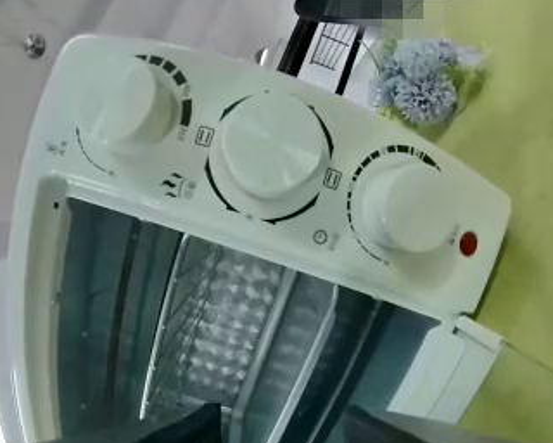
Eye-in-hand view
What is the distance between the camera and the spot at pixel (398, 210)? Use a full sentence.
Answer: The spot at pixel (398, 210) lies at roughly 9.9 centimetres from the camera.
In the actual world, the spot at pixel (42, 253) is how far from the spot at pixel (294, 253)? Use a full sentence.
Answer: Measured point to point, the spot at pixel (42, 253) and the spot at pixel (294, 253) are 12.8 centimetres apart.
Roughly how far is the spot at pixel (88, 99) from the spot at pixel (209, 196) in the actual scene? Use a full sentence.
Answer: Measured in 3D, the distance from the spot at pixel (88, 99) to the spot at pixel (209, 196) is 6.6 centimetres.
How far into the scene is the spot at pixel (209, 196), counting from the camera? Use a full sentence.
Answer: The depth of the spot at pixel (209, 196) is 10.9 centimetres.
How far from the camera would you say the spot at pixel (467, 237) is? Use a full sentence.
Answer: The z-distance from the camera to the spot at pixel (467, 237) is 11.9 centimetres.
